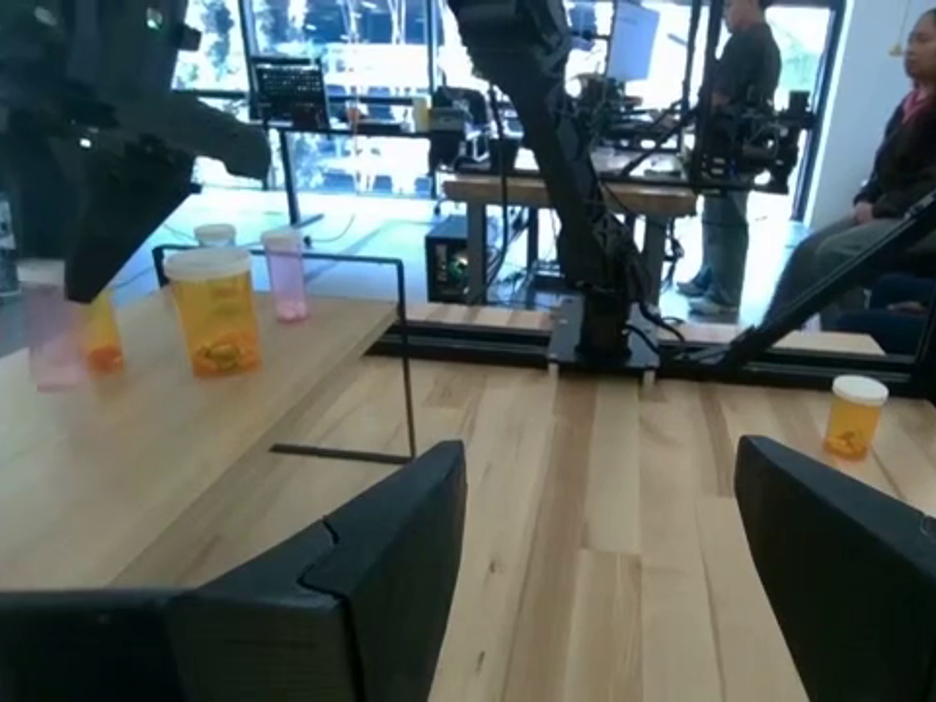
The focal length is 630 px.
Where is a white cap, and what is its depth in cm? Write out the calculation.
Position in the image: (858, 389)
Opposite edges: (833, 385), (888, 395)
Size in pixels = sqrt((888 - 833)^2 + (395 - 385)^2) = 56 px
True size: about 4.8 cm
Distance from the camera = focal length * true size / size in pixels = 630 * 4.8 / 56 = 54.0 cm
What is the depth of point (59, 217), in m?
0.289
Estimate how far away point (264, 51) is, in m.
3.665
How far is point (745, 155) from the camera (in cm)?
210.7
